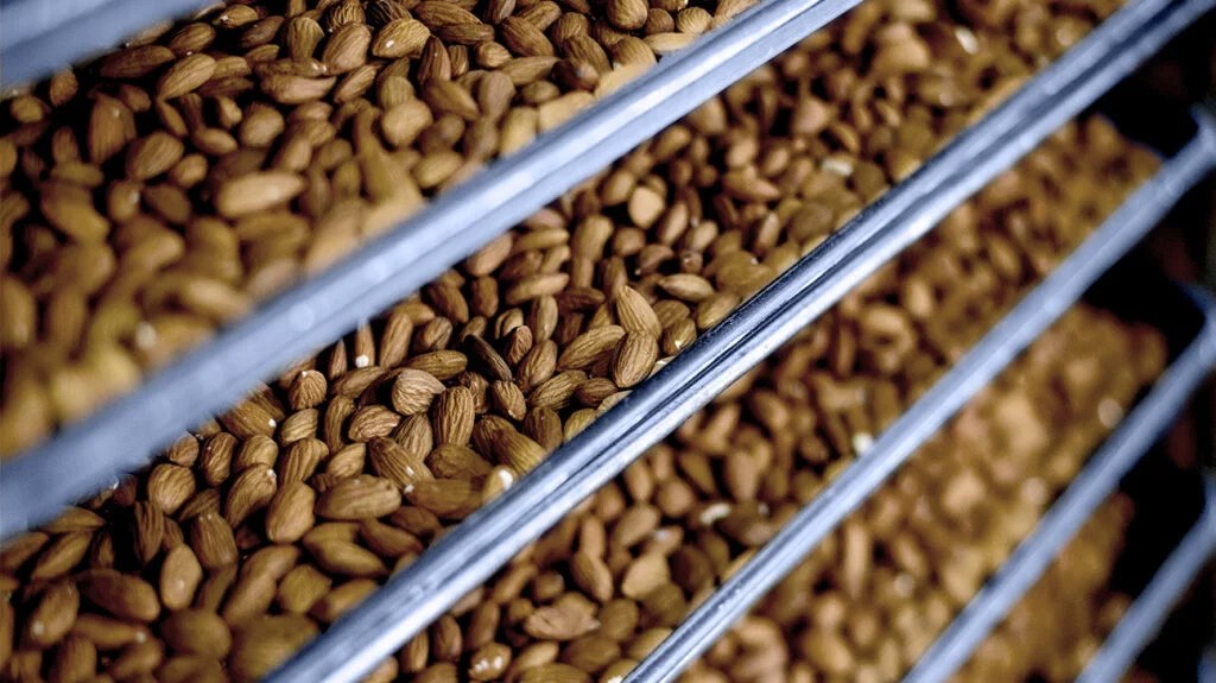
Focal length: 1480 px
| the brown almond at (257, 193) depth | 36.3 centimetres |
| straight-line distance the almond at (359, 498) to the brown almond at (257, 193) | 9.5 centimetres |
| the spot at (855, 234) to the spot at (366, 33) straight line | 16.3 centimetres |
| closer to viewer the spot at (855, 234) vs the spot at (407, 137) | The spot at (407, 137) |
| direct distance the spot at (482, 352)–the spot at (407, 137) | 7.6 centimetres |
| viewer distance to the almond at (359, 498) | 41.0 centimetres |
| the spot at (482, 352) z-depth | 44.0 centimetres |
